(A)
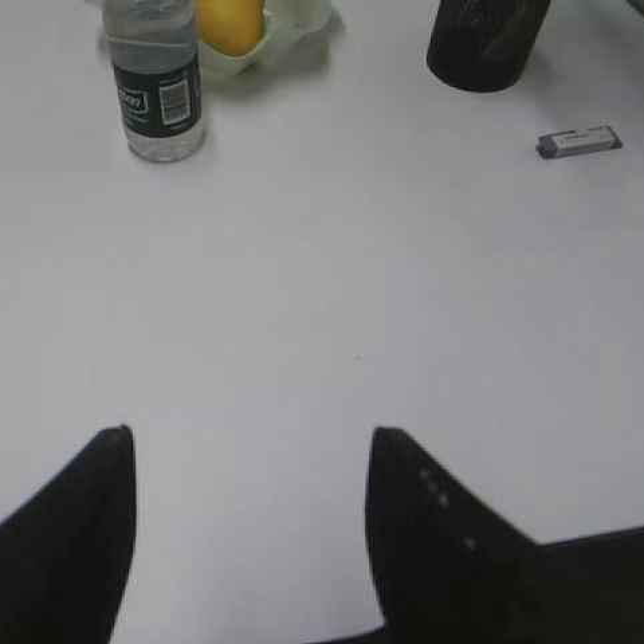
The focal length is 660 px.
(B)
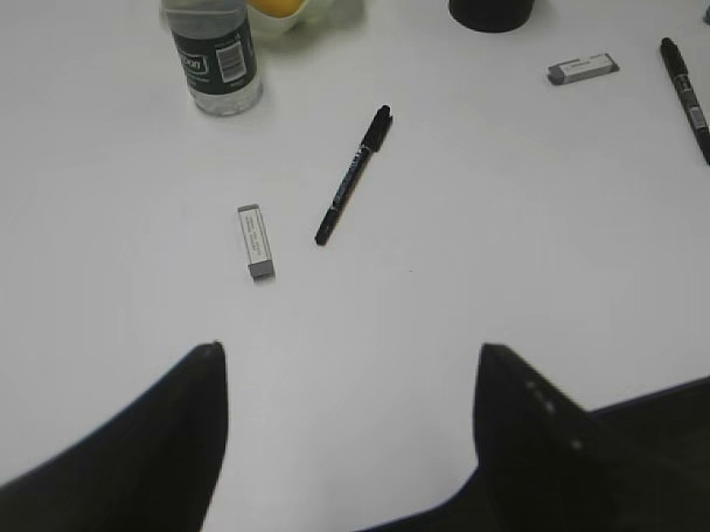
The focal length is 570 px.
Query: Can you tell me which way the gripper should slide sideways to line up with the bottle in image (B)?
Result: Left.
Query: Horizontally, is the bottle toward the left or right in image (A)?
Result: Left.
